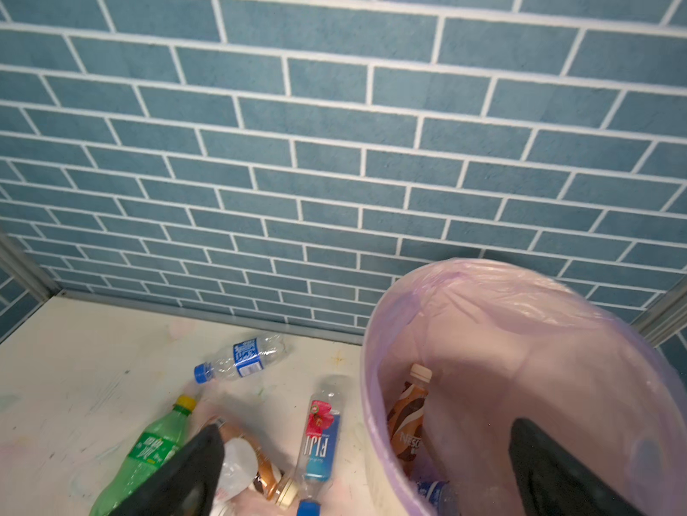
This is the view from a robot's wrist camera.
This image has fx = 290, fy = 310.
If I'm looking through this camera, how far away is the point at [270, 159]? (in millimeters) approximately 401 millimeters
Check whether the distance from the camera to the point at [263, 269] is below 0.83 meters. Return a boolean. true
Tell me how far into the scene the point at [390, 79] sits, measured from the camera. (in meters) approximately 0.312 meters
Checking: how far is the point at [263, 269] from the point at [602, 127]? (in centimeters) approximately 52.0 centimeters
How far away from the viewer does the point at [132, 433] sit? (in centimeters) approximately 48.9 centimeters
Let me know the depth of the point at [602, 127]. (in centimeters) approximately 30.0 centimeters
